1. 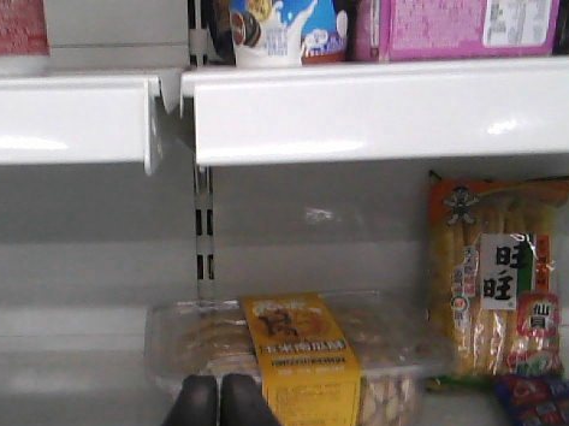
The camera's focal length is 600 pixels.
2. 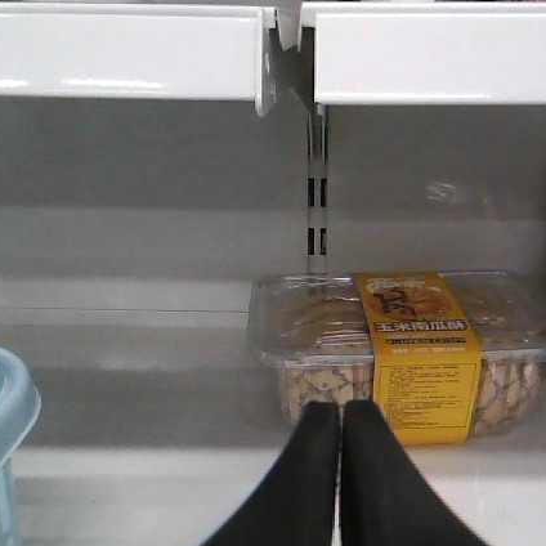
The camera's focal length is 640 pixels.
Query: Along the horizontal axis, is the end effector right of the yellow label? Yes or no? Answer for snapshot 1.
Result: no
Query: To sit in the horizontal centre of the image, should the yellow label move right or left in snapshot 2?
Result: left
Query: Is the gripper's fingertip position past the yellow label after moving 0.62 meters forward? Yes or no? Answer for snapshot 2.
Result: yes
